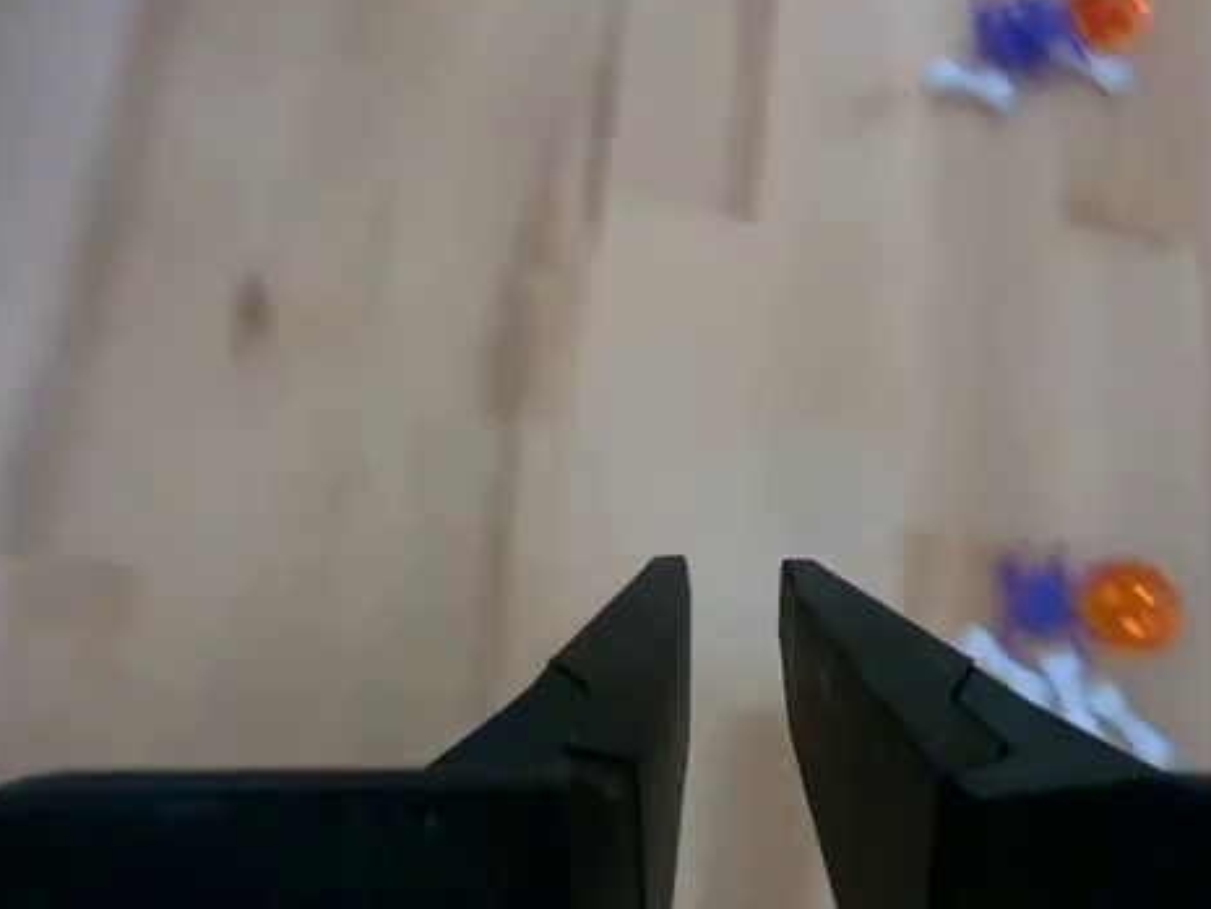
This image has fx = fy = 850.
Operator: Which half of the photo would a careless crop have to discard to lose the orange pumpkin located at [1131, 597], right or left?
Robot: right
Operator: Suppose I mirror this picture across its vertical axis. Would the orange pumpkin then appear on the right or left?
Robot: left
